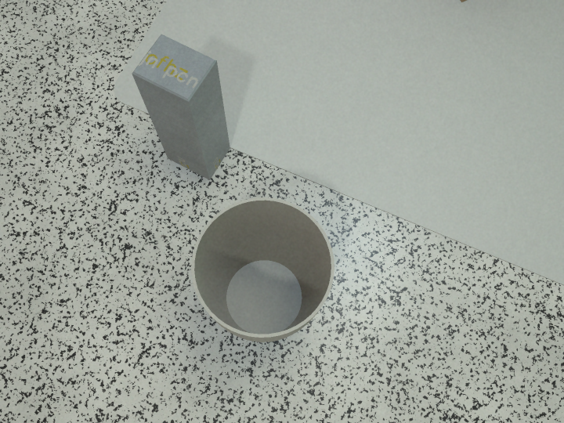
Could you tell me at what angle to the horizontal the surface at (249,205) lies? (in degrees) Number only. 89
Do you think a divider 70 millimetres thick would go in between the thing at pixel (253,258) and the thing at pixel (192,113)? No
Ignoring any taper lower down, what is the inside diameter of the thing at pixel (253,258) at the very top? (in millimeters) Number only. 57
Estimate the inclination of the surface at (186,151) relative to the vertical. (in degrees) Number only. 0
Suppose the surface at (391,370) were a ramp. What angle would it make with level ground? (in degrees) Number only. 0
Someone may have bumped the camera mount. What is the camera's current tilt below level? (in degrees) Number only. 71
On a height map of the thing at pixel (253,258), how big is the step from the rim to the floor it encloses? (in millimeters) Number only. 78
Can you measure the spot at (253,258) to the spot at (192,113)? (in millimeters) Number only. 92
